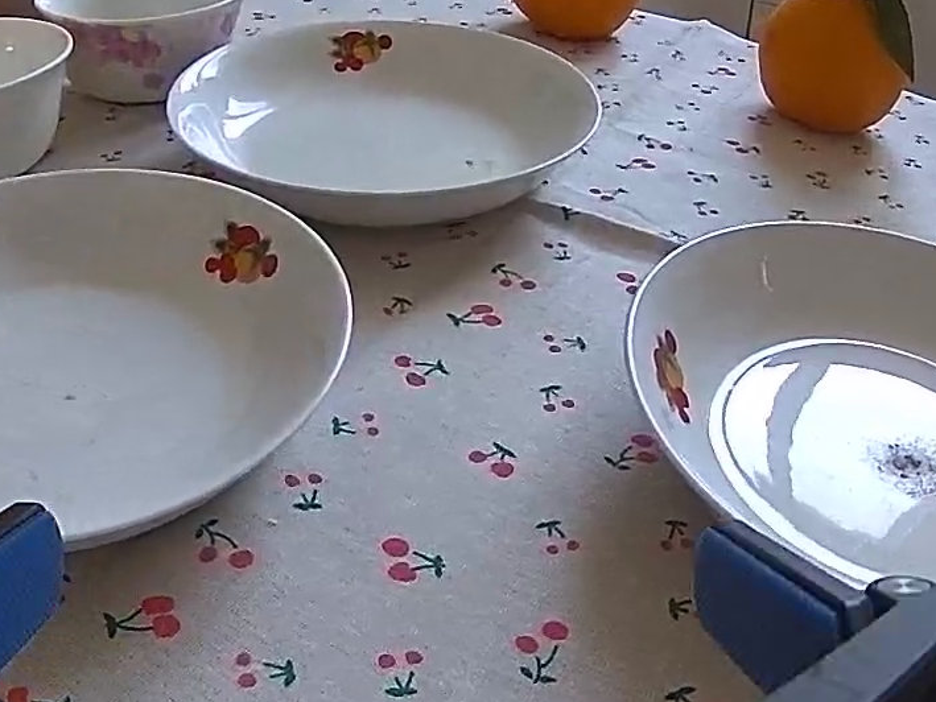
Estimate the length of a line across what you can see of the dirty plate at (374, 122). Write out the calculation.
Physical size ≈ 17.3 cm
Opposite edges: (170, 123), (597, 123)
Size in the image = 597 − 170 = 427 px
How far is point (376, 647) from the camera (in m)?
0.219
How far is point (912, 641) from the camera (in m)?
0.075
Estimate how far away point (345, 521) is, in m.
0.251
